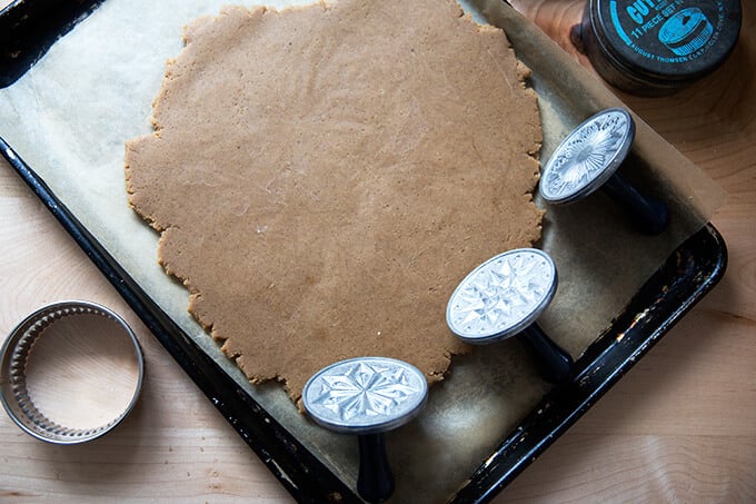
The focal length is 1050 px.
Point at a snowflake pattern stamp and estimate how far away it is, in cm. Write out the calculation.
Pixel: (365, 395)
Edge pixels: (302, 401), (427, 389)
Apparent span = sqrt((427 - 302)^2 + (401 - 389)^2) = 126 px
Real span: about 7.6 cm
Depth = focal length * real span / apparent span = 1050 * 7.6 / 126 = 63.3 cm
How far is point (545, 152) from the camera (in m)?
0.733
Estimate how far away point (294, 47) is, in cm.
74.1
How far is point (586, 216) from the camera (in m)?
0.719
